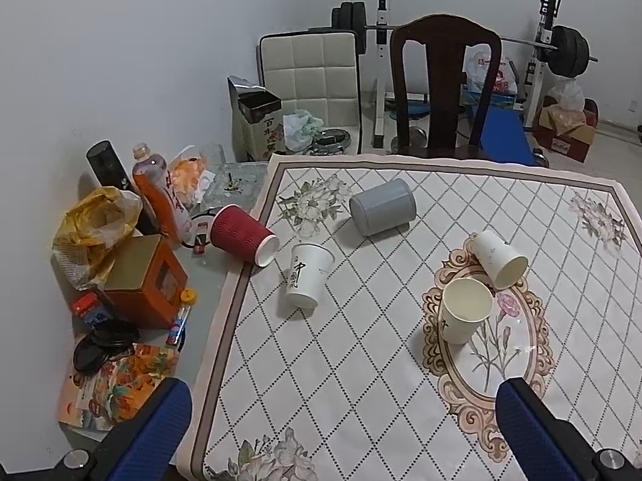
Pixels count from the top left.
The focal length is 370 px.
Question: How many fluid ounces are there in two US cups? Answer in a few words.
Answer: 16 fluid ounces

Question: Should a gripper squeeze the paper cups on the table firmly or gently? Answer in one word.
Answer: Gently

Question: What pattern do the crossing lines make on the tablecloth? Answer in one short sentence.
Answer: The crossing lines make a diamond lattice pattern.

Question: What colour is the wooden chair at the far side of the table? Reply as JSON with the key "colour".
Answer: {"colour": "dark brown"}

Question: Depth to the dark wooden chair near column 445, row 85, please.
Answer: roughly 123.8 cm

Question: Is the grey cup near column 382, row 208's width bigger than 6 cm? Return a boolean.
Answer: true

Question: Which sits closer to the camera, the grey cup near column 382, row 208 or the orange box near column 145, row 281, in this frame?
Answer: the orange box

